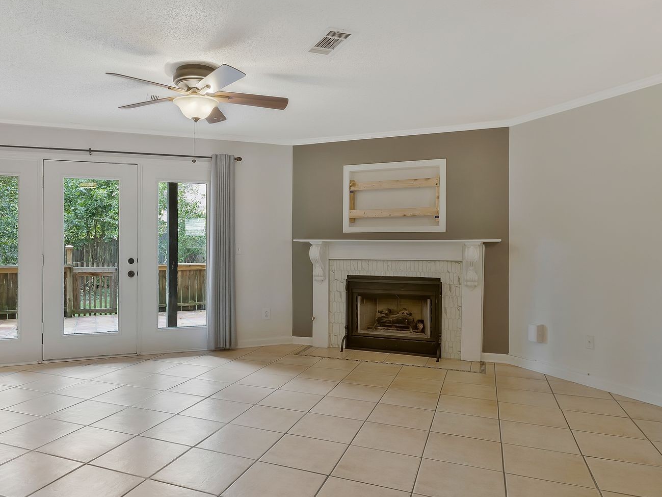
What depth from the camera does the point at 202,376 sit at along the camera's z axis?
463 centimetres

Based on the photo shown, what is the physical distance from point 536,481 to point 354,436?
1061 mm

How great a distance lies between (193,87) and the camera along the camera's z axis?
3.33 meters

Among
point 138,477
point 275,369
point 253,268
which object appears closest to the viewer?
point 138,477

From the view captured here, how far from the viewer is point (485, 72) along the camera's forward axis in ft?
12.8

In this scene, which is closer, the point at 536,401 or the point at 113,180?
the point at 536,401

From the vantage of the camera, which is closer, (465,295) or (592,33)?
(592,33)

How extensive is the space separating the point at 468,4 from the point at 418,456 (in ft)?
8.40

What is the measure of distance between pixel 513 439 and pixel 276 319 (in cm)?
336

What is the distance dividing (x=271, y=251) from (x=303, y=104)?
2.13 m

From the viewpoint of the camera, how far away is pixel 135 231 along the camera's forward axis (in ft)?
17.7

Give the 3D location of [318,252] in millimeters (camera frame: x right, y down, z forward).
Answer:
(-182, 54, 5978)

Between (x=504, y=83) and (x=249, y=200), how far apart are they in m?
3.07

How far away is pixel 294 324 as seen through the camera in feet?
20.7

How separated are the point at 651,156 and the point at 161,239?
15.3ft

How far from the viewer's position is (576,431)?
3.62 m

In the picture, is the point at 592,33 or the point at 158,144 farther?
the point at 158,144

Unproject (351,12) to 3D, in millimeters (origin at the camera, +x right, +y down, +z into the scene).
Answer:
(100, -1302, 2791)

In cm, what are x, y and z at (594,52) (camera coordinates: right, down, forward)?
(173, -131, 362)

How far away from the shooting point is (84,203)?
515 centimetres

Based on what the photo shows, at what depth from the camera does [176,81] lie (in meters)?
3.42

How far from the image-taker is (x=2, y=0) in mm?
2409

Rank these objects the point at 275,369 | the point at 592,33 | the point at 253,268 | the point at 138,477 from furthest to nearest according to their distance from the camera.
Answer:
the point at 253,268
the point at 275,369
the point at 592,33
the point at 138,477
